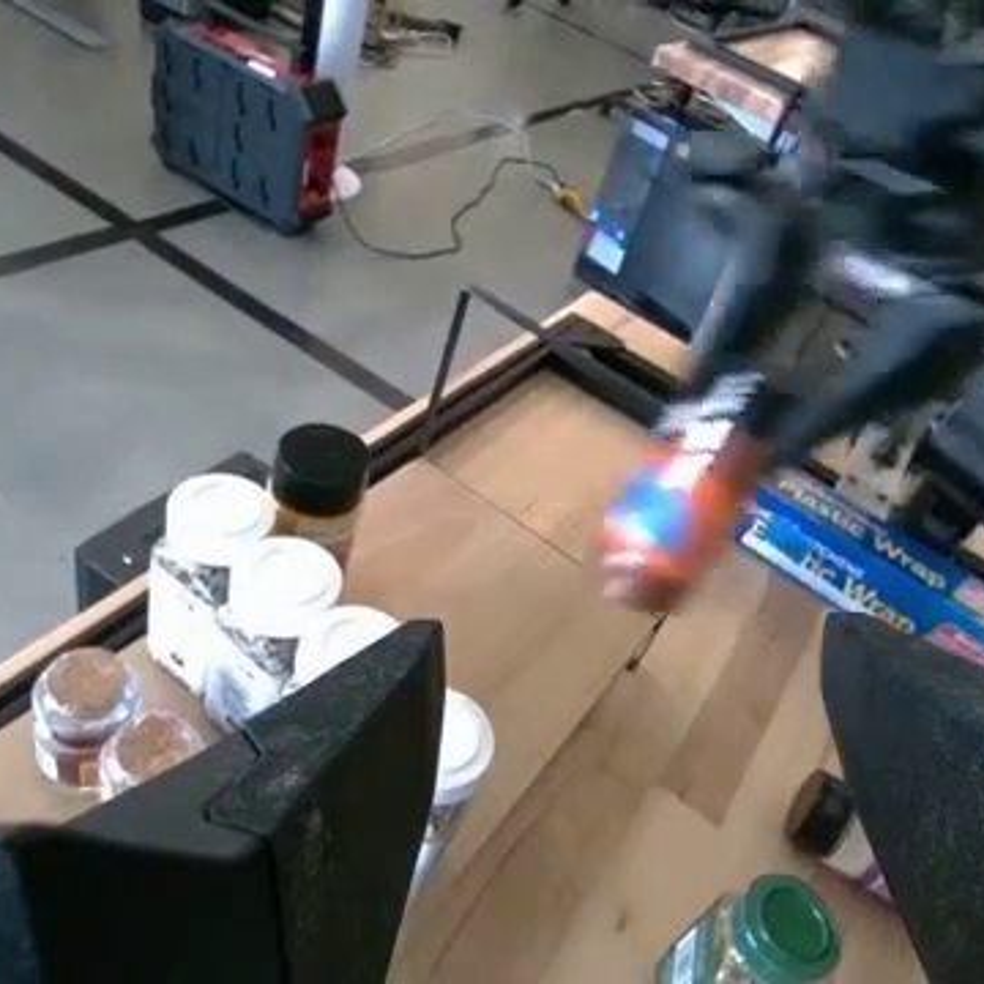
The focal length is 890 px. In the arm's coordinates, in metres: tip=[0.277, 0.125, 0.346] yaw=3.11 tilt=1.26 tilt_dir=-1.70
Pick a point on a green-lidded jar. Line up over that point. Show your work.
Green-lidded jar: at (761, 941)
Spot straight below the gripper: below the picture
Error right in the picture ≈ 0.156 m
Error up in the picture ≈ 0.096 m
Picture right, in the arm's axes = (cos(yaw), sin(yaw)) = (cos(3.11), sin(3.11)) = (-1.000, 0.032)
Picture up, in the arm's axes = (-sin(yaw), cos(yaw)) = (-0.032, -1.000)
Move = error right × picture right + error up × picture up = 0.156 × (-1.000, 0.032) + 0.096 × (-0.032, -1.000) = (-0.159, -0.091) m
Goal = tip + move = (0.277, 0.125) + (-0.159, -0.091) = (0.118, 0.034) m
Distance to move = √((-0.159)² + (-0.091)²) = 0.183 m
Lined up already (within 0.02 m)? 0.183 ≥ 0.02, so no
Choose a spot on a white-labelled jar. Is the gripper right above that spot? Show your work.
White-labelled jar: at (220, 507)
Spot straight below the gripper: below the picture
Error right in the picture ≈ -0.100 m
Error up in the picture ≈ 0.221 m
Picture right, in the arm's axes = (cos(yaw), sin(yaw)) = (cos(3.11), sin(3.11)) = (-1.000, 0.032)
Picture up, in the arm's axes = (-sin(yaw), cos(yaw)) = (-0.032, -1.000)
Move = error right × picture right + error up × picture up = -0.100 × (-1.000, 0.032) + 0.221 × (-0.032, -1.000) = (0.093, -0.224) m
Goal = tip + move = (0.277, 0.125) + (0.093, -0.224) = (0.370, -0.099) m
Distance to move = √(0.093² + (-0.224)²) = 0.243 m
Lined up (within 0.02 m)? 0.243 ≥ 0.02, so no
